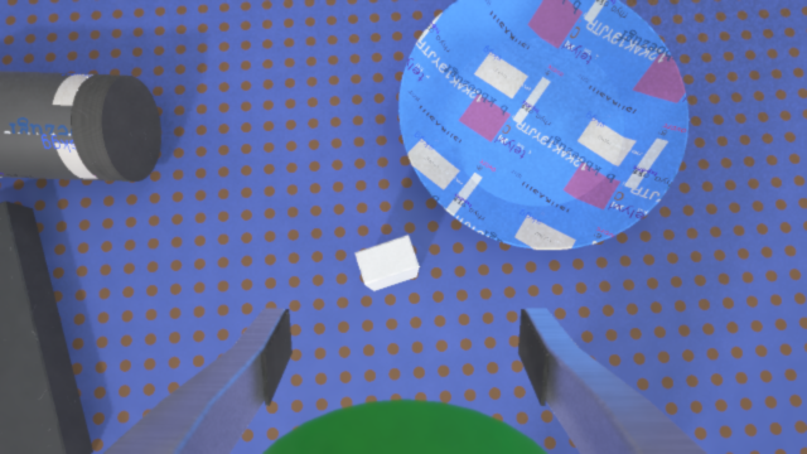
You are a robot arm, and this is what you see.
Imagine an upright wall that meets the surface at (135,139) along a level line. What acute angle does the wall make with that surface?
about 0°
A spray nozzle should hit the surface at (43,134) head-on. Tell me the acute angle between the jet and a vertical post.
about 28°
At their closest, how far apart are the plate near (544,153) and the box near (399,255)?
about 28 mm
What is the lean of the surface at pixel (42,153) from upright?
about 42°
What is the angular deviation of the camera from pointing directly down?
about 10°
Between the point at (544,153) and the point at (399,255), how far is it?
about 122 mm
